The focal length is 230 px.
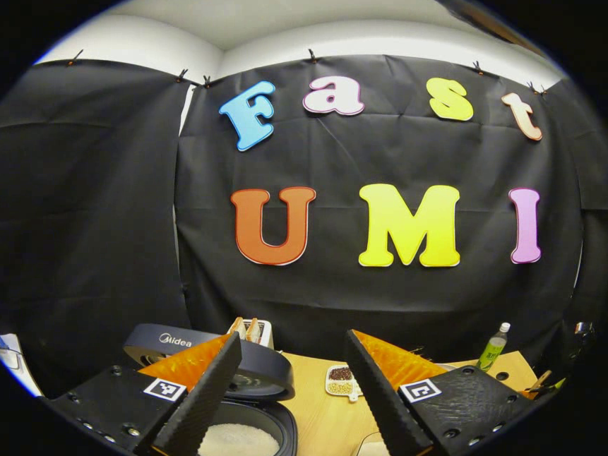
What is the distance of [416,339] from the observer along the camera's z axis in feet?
1.954

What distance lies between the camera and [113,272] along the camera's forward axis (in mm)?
552

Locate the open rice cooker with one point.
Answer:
[243,440]

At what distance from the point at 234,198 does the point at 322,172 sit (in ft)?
1.080

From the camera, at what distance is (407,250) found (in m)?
0.640

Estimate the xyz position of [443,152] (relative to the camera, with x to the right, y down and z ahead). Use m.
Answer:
(0.469, -0.295, 0.619)

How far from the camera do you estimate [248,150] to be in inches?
30.86

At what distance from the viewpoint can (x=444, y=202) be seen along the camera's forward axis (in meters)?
0.622

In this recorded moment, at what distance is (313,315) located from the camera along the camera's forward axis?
2.239ft

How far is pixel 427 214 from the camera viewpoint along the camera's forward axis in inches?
24.97

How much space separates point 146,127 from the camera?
2.087 feet

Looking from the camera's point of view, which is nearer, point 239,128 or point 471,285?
point 471,285

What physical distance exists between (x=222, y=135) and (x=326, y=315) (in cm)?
86.2

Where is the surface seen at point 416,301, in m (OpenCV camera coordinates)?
(0.358, 0.257, 0.613)

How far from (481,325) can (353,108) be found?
3.221 ft

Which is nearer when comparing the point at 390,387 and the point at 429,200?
the point at 390,387

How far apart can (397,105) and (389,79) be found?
15.1 centimetres
